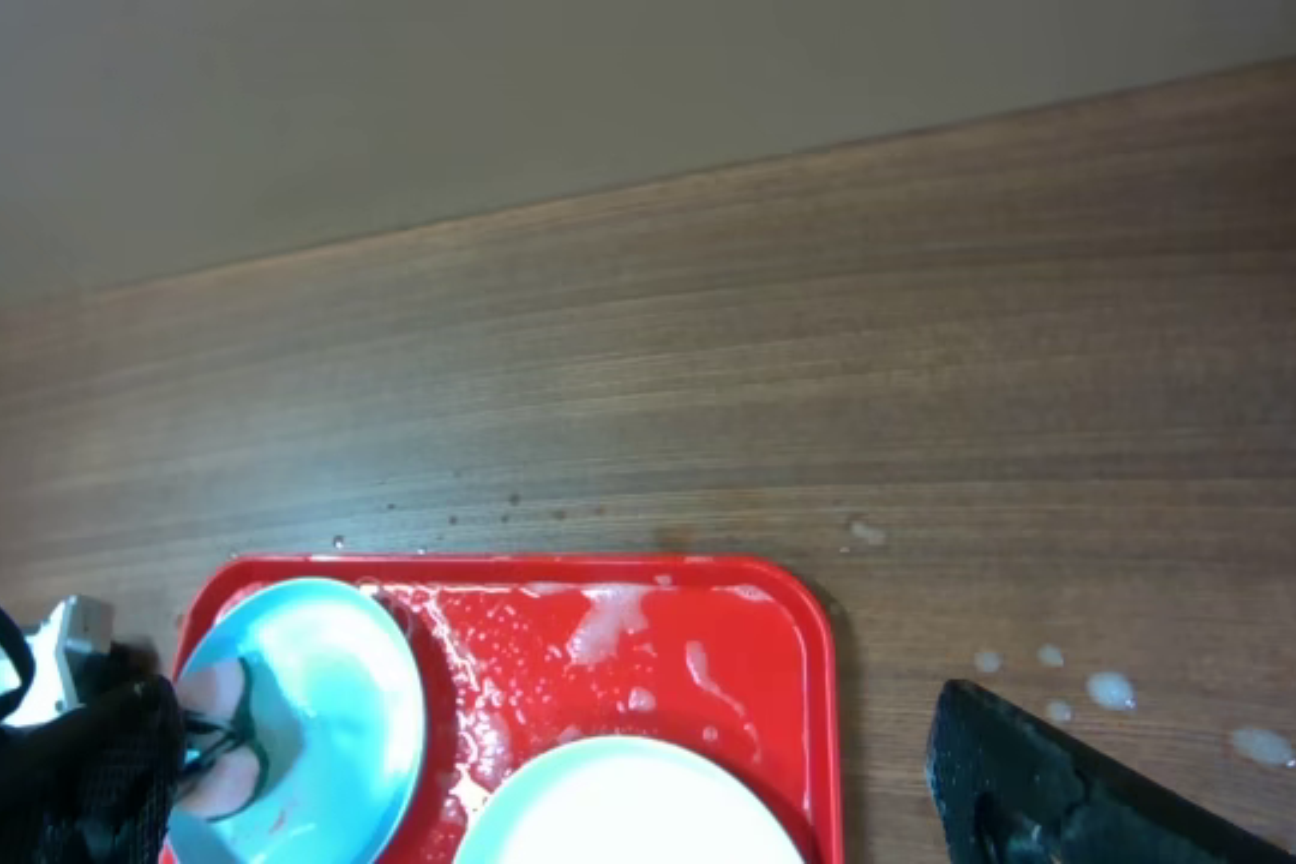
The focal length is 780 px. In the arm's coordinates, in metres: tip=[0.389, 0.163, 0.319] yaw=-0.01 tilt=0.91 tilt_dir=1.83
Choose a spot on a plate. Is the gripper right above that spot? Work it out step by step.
Plate: pixel (339, 716)
Spot straight below the gripper: (771, 773)
Gap right in the picture ≈ -0.247 m
Gap up in the picture ≈ 0.031 m
Picture right, in the arm's axes = (cos(yaw), sin(yaw)) = (cos(-0.01), sin(-0.01)) = (1.000, -0.010)
Picture up, in the arm's axes = (-sin(yaw), cos(yaw)) = (0.010, 1.000)
Move = gap right * picture right + gap up * picture up = -0.247 * (1.000, -0.010) + 0.031 * (0.010, 1.000) = (-0.247, 0.033) m
Target = tip + move = (0.389, 0.163) + (-0.247, 0.033) = (0.142, 0.196) m
Distance to move = sqrt((-0.247)^2 + 0.033^2) = 0.249 m
Lined up (within 0.02 m)? 0.249 >= 0.02, so no
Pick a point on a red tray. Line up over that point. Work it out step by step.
Red tray: pixel (574, 646)
Spot straight below the gripper: (771, 773)
Gap right in the picture ≈ -0.100 m
Gap up in the picture ≈ 0.065 m
Picture right, in the arm's axes = (cos(yaw), sin(yaw)) = (cos(-0.01), sin(-0.01)) = (1.000, -0.010)
Picture up, in the arm's axes = (-sin(yaw), cos(yaw)) = (0.010, 1.000)
Move = gap right * picture right + gap up * picture up = -0.100 * (1.000, -0.010) + 0.065 * (0.010, 1.000) = (-0.099, 0.066) m
Target = tip + move = (0.389, 0.163) + (-0.099, 0.066) = (0.290, 0.229) m
Distance to move = sqrt((-0.099)^2 + 0.066^2) = 0.119 m
Lined up to begin with (within 0.02 m)? 0.119 >= 0.02, so no
